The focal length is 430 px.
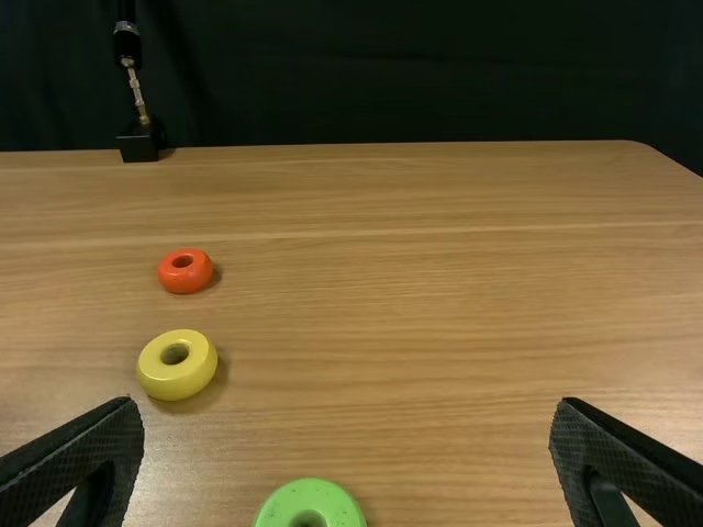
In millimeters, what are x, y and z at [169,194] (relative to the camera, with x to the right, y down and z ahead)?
(-197, -80, 480)

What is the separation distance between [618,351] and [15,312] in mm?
450

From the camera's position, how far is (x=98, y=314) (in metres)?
0.327

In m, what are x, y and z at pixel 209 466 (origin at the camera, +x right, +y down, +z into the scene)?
(-0.074, 0.110, 0.231)

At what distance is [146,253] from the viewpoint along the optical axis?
0.391 m

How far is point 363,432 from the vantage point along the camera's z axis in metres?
0.247

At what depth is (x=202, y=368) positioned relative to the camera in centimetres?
26.2

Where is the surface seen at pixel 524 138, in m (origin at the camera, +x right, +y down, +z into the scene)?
(0.280, -0.197, 0.661)

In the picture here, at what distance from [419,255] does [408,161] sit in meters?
0.203

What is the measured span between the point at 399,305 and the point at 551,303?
12.1 centimetres

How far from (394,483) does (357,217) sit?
0.271 metres

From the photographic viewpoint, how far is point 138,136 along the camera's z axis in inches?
21.41

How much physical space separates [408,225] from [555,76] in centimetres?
38.1

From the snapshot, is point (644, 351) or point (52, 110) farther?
point (52, 110)

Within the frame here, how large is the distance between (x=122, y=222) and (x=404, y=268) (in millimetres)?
291

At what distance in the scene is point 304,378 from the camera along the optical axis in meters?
0.278

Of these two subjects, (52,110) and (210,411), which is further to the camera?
(52,110)

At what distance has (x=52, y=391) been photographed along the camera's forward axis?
27.1 centimetres

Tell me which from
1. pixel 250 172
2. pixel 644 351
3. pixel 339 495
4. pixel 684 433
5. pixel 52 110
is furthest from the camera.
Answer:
pixel 52 110

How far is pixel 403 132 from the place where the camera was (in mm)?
667

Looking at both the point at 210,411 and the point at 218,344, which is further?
the point at 218,344

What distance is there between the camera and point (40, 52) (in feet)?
2.076

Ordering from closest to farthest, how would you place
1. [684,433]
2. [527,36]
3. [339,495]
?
[339,495]
[684,433]
[527,36]
